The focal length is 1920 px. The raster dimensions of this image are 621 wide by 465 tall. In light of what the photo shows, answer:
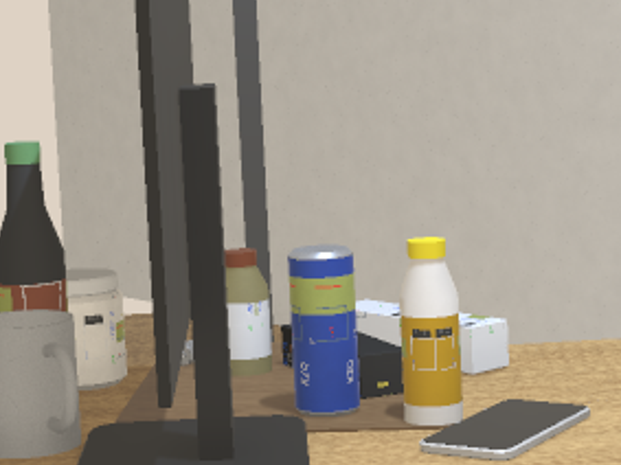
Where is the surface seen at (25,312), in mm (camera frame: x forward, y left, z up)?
(1544, 230, -65)

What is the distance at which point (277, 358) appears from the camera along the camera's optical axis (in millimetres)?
1805

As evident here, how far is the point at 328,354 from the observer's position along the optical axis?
1549 millimetres

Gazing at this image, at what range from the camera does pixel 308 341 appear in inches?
61.06

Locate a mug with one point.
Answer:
(23, 384)

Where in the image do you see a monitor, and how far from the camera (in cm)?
[172, 446], 144.4 cm

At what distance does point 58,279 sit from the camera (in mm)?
1600

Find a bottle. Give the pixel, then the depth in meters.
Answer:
(246, 314), 1.726 meters

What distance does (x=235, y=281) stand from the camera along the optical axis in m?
1.73

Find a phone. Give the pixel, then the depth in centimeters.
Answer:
(505,431), 146.5 centimeters

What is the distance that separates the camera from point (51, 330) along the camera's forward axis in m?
1.48

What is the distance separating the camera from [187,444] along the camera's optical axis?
4.752 ft

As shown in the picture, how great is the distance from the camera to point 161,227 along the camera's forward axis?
1102 mm
